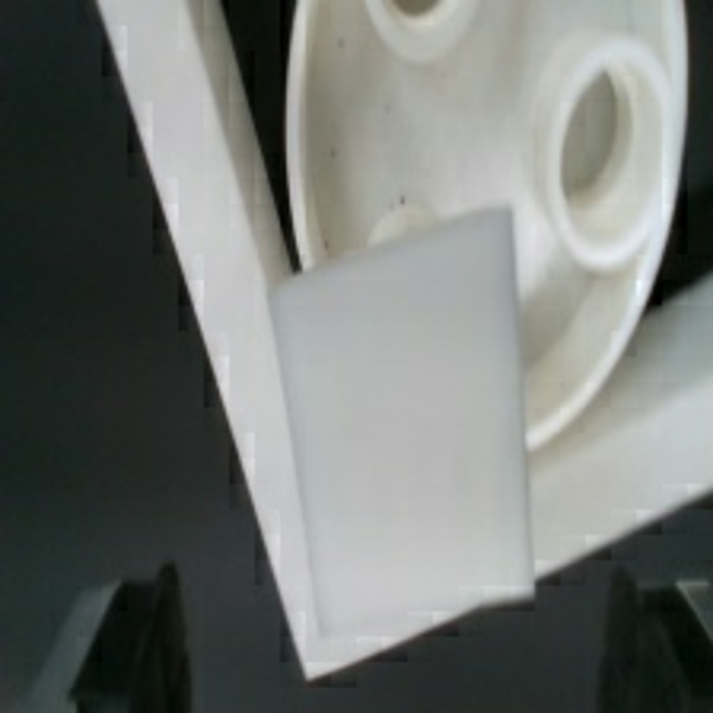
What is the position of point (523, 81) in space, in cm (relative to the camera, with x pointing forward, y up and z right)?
(14.5, 4.4, 4.7)

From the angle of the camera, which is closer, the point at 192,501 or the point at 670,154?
the point at 670,154

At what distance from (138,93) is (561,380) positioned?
123 mm

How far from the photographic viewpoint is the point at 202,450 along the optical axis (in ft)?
0.60

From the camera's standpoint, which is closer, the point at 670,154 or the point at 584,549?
the point at 670,154

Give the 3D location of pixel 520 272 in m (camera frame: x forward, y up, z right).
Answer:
(0.157, 0.014, 0.050)

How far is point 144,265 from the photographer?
0.548 ft

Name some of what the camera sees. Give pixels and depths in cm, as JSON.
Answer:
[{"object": "seat", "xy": [447, 144], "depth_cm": 15.0}]

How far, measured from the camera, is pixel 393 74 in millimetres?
146

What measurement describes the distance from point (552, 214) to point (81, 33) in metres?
0.14

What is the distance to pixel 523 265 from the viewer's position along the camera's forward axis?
0.16 metres

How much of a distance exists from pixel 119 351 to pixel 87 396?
0.02m

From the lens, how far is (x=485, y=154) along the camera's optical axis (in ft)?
0.49

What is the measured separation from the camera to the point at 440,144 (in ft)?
0.49

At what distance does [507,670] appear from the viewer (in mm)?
204

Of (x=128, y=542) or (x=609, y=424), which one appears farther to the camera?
(x=128, y=542)

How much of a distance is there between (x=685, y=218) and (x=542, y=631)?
100 millimetres

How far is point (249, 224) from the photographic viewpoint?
0.448 feet
